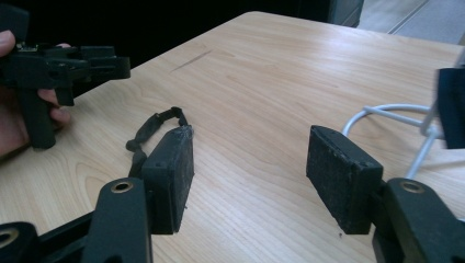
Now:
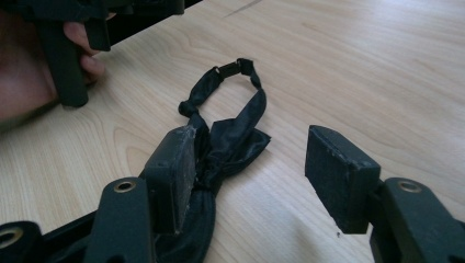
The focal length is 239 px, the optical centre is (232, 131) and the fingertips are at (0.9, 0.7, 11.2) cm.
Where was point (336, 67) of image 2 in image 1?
[244, 109]
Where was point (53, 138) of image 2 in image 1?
[24, 174]
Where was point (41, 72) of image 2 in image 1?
[16, 123]
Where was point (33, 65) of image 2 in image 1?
[10, 117]
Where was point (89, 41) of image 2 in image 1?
[57, 99]
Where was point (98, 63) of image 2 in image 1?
[64, 113]
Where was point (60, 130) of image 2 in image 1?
[31, 168]
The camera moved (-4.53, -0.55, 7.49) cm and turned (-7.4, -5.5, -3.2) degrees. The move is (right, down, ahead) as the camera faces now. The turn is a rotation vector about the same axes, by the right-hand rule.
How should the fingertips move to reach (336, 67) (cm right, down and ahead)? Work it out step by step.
Match in image 1: (244, 109)
Lens distortion: small
Without the rotation = (244, 109) rotated by (7.4, 5.5, 3.2) degrees = (270, 78)
Parallax in x = 270 - 336 = -66 px
Pixels from centre = 270 - 232 = 38 px
Depth = (focal length * move right - pixels from centre * move ahead) / parallax = (239 * (-4.53) - 38 * 7.49) / (-66) = (-1082.67 - 284.62) / (-66) = -1367.29 / (-66) = 20.7 cm
Right of the camera = (x - centre x) * depth / focal length = (336 - 232) * 20.7 / 239 = 9.0 cm
Down from the camera = (y - centre y) * depth / focal length = (67 - 131) * 20.7 / 239 = -5.5 cm
From the fingertips = (right, down, depth) - fingertips = (9.0, -5.5, 20.7) - (0.9, 0.7, 11.2) = (8.1, -6.2, 9.5) cm
Between the fingers? no
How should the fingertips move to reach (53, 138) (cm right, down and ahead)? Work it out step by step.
Match in image 1: (24, 174)
Lens distortion: small
Without the rotation = (24, 174) rotated by (7.4, 5.5, 3.2) degrees = (62, 131)
Parallax in x = 62 - 53 = 9 px, too small to triangulate
Depth: about 20.5 cm
Right of the camera = (x - centre x) * depth / focal length = (53 - 232) * 20.5 / 239 = -15.4 cm
Down from the camera = (y - centre y) * depth / focal length = (138 - 131) * 20.5 / 239 = 0.6 cm
From the fingertips = (right, down, depth) - fingertips = (-15.4, 0.6, 20.5) - (0.9, 0.7, 11.2) = (-16.3, -0.1, 9.3) cm
Between the fingers? no
